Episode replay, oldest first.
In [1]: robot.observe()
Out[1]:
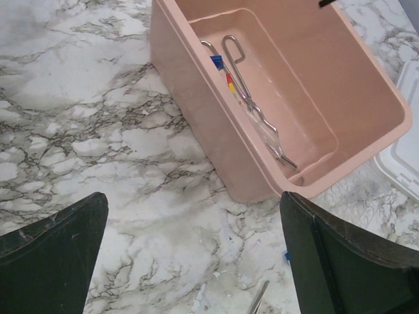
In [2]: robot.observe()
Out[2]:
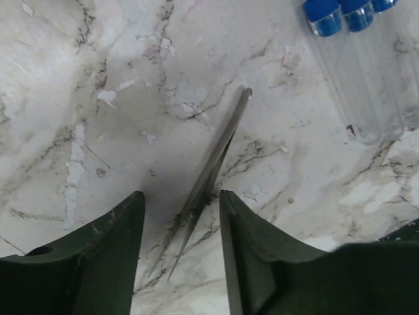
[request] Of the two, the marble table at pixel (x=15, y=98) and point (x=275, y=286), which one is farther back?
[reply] The more distant is the marble table at pixel (x=15, y=98).
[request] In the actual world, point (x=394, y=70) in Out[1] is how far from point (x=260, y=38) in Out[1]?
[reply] About 12.3 inches apart.
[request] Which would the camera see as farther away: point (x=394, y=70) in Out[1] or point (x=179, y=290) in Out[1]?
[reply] point (x=394, y=70) in Out[1]
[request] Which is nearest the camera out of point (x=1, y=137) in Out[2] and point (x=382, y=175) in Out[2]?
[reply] The nearer one is point (x=1, y=137) in Out[2].
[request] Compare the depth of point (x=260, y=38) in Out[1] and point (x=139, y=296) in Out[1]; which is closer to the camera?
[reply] Point (x=139, y=296) in Out[1], it seems.
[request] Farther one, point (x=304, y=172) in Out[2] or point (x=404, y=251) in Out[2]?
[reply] Point (x=304, y=172) in Out[2], it's more distant.
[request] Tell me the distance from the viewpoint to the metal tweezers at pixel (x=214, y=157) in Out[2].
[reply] The depth is 5.9 inches.
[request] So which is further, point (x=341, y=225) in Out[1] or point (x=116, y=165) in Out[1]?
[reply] Point (x=116, y=165) in Out[1] is farther.
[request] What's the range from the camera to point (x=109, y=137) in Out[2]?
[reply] Point (x=109, y=137) in Out[2] sits about 5.3 inches away.
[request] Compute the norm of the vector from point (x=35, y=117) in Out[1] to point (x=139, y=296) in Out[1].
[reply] ~9.3 inches
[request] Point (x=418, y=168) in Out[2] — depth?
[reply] Somewhere near 7.2 inches.
